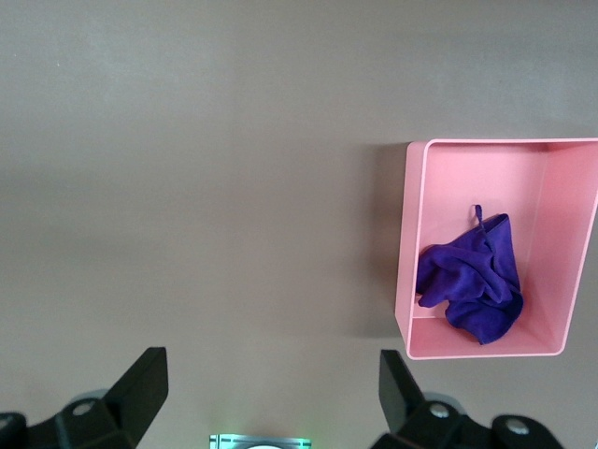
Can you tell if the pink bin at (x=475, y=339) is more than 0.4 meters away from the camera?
yes

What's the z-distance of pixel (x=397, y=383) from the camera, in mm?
120 millimeters

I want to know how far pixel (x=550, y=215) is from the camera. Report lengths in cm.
55.7 centimeters

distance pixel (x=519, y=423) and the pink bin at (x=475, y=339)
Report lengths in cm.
54.6 centimeters

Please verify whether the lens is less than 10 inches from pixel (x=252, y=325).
no

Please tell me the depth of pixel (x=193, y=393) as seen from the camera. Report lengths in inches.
26.1 inches

